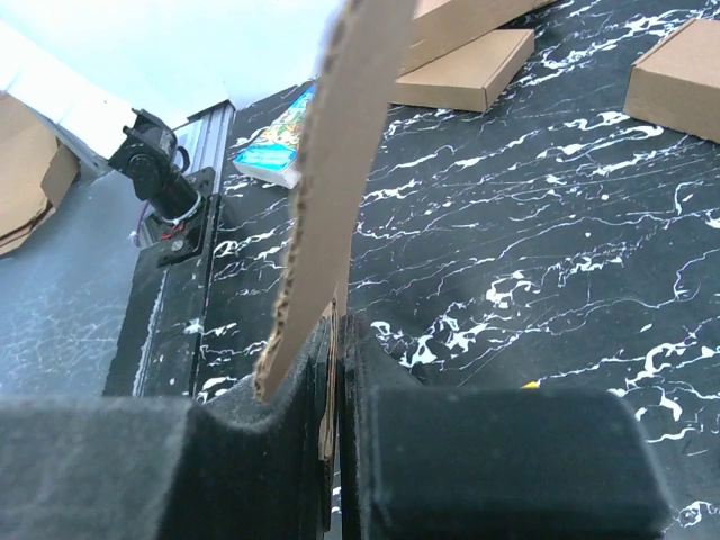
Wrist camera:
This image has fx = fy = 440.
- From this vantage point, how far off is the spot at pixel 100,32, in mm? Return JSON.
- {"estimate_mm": 744}
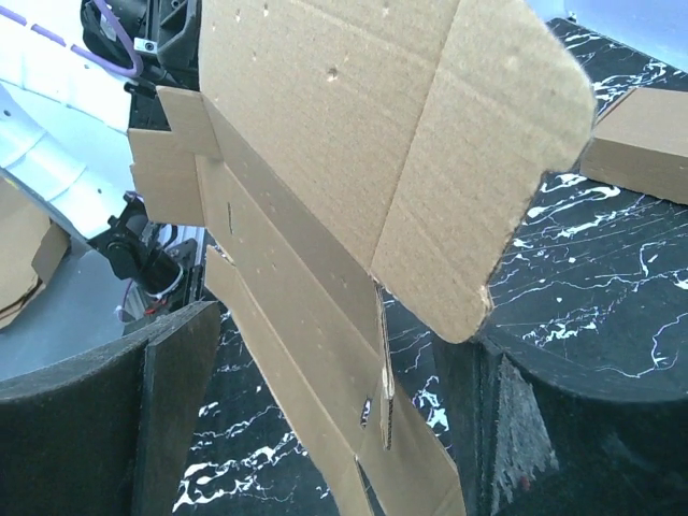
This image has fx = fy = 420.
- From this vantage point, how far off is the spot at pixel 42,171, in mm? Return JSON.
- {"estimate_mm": 487}
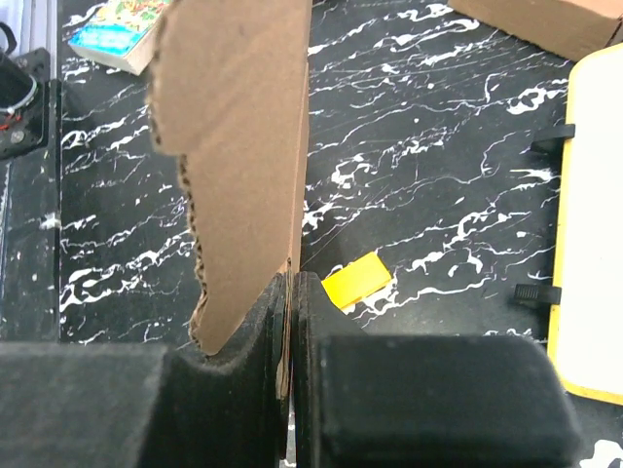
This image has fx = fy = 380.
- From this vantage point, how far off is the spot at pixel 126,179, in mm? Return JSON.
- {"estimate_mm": 444}
